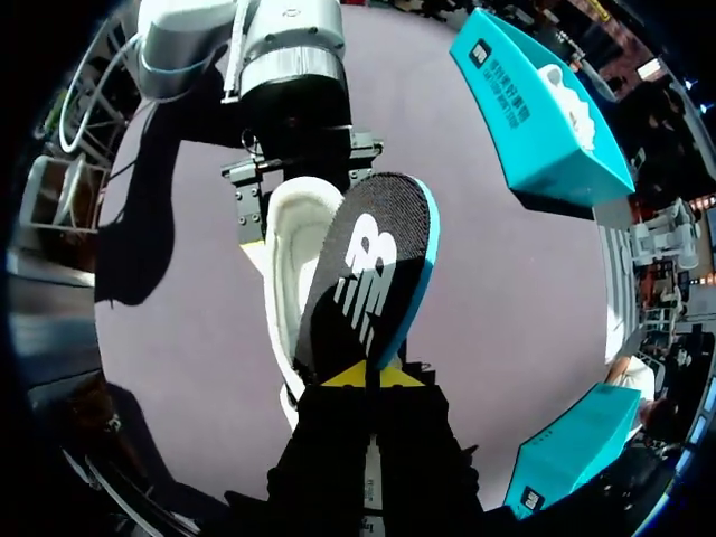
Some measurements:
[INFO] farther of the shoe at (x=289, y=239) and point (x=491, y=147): point (x=491, y=147)
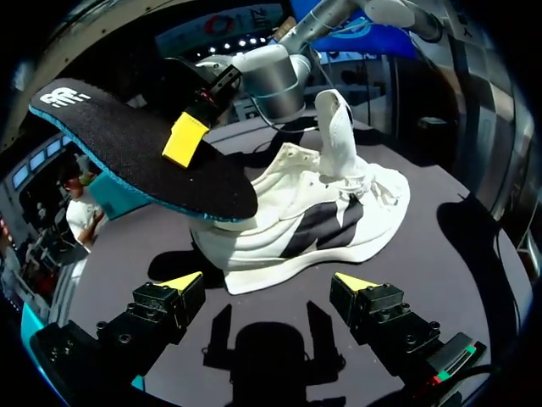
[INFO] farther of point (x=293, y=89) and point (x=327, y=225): point (x=293, y=89)
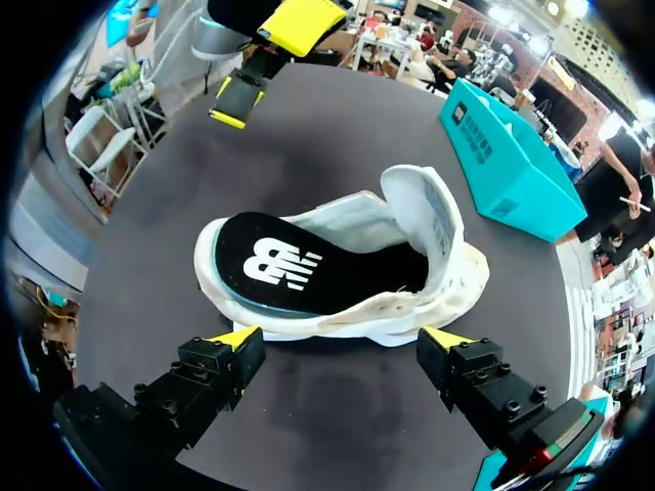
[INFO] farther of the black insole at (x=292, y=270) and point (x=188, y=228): point (x=188, y=228)
